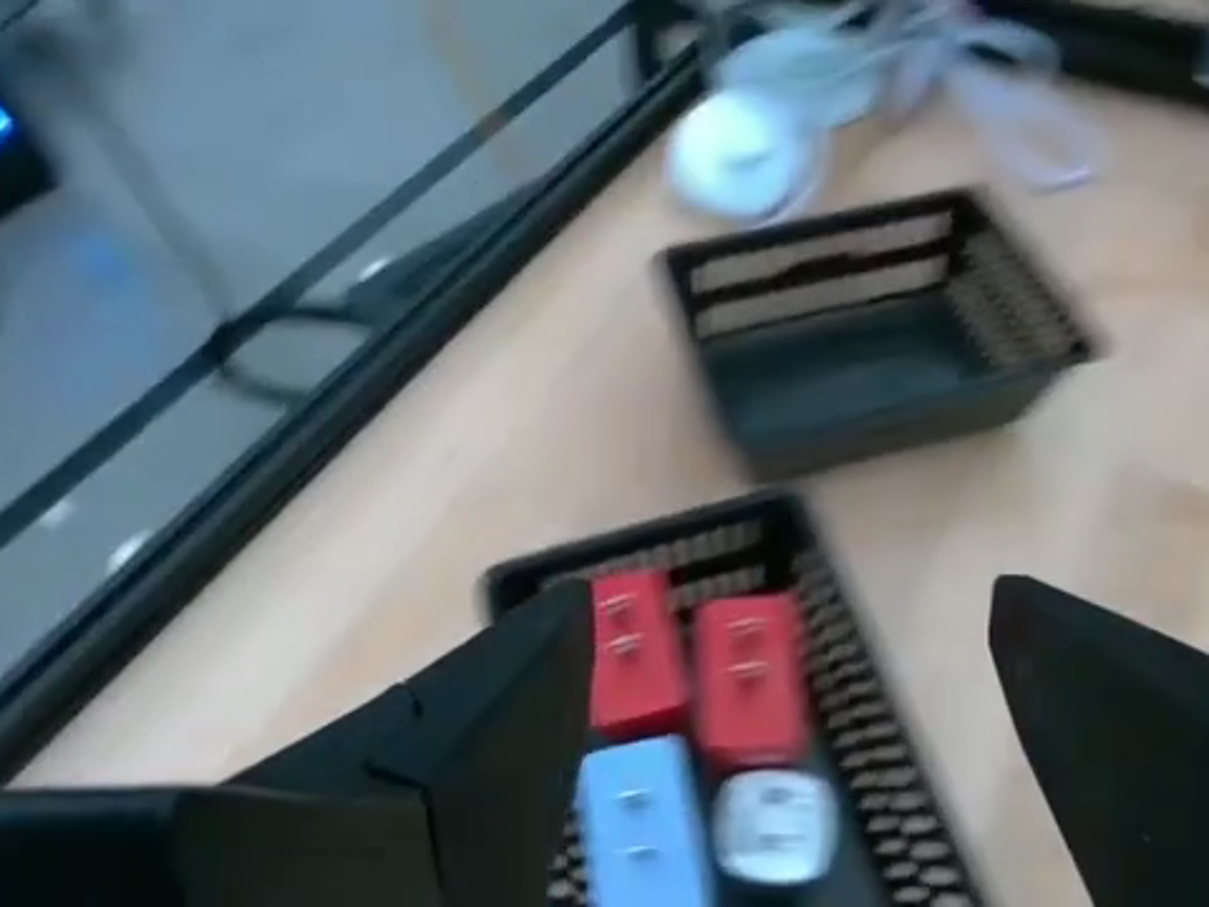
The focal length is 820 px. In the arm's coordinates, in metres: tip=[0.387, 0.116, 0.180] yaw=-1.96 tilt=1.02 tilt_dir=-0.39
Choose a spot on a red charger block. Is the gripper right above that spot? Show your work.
Red charger block: at (638, 684)
Where the gripper would land: (757, 857)
Gap right in the image: about -0.033 m
Gap up in the image: about 0.043 m
Image right, in the arm's axes = (cos(yaw), sin(yaw)) = (cos(-1.96), sin(-1.96)) = (-0.379, -0.925)
Image up, in the arm's axes = (-sin(yaw), cos(yaw)) = (0.925, -0.379)
Move = gap right * image right + gap up * image up = -0.033 * (-0.379, -0.925) + 0.043 * (0.925, -0.379) = (0.052, 0.014) m
New position = tip + move = (0.387, 0.116) + (0.052, 0.014) = (0.439, 0.130) m
Distance to move = sqrt(0.052^2 + 0.014^2) = 0.054 m
Lined up (within 0.02 m)? 0.054 >= 0.02, so no
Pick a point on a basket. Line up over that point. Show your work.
Basket: at (885, 331)
Where the gripper would land: (757, 857)
Gap right in the image: about 0.071 m
Gap up in the image: about 0.239 m
Image right, in the arm's axes = (cos(yaw), sin(yaw)) = (cos(-1.96), sin(-1.96)) = (-0.379, -0.925)
Image up, in the arm's axes = (-sin(yaw), cos(yaw)) = (0.925, -0.379)
Move = gap right * image right + gap up * image up = 0.071 * (-0.379, -0.925) + 0.239 * (0.925, -0.379) = (0.194, -0.156) m
New position = tip + move = (0.387, 0.116) + (0.194, -0.156) = (0.581, -0.040) m
Distance to move = sqrt(0.194^2 + (-0.156)^2) = 0.249 m
Already lined up (within 0.02 m)? 0.249 >= 0.02, so no
